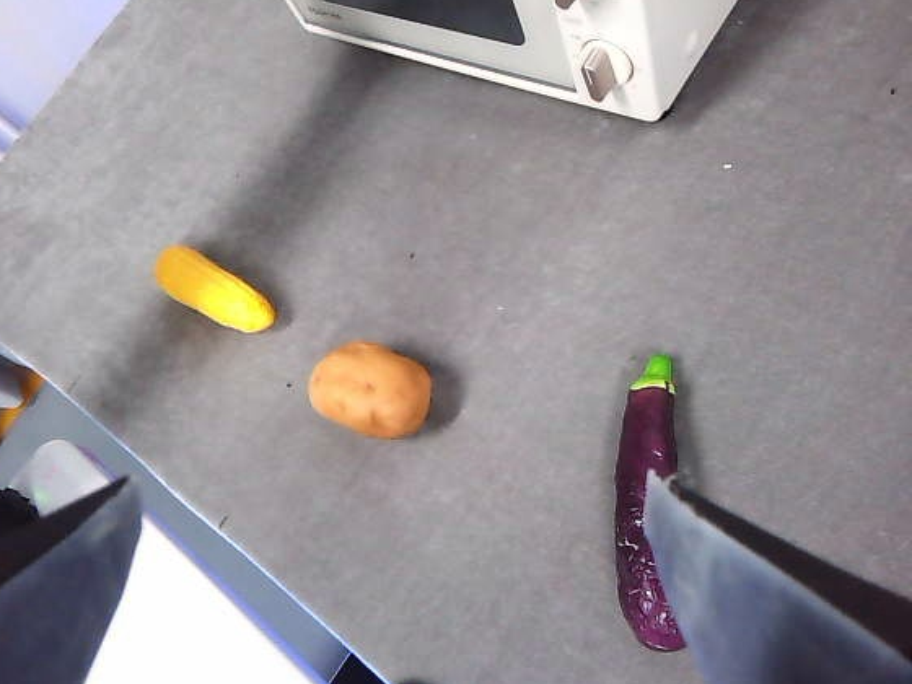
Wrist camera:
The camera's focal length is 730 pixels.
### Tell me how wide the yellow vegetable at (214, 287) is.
Something like 42 mm.

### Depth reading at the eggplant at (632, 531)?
400 mm or so.

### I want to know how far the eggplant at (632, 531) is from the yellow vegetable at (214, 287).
It comes to 368 mm.

